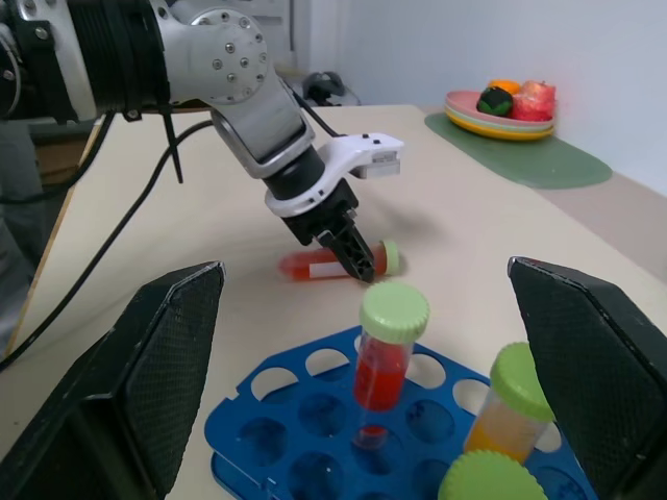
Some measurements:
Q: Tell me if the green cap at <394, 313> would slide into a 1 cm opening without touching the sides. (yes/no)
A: no
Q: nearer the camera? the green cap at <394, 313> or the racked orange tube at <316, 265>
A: the green cap
